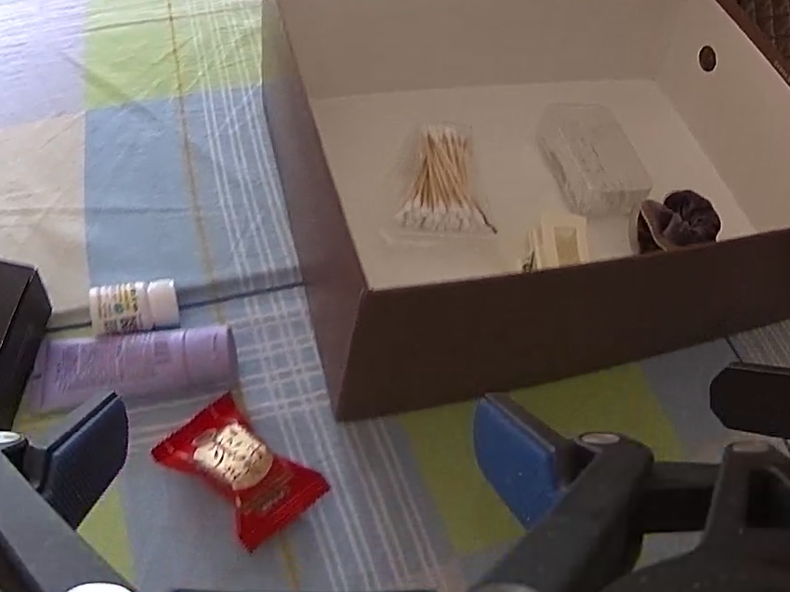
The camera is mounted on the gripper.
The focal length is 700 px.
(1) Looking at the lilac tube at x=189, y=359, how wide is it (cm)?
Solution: 3.3 centimeters.
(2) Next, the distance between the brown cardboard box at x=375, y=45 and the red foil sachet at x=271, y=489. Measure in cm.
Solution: 29.7 centimeters.
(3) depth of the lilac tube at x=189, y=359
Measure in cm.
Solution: 33.3 centimeters.
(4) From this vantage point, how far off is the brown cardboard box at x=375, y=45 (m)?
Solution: 0.456 meters.
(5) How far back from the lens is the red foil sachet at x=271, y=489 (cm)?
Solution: 29.5 centimeters.
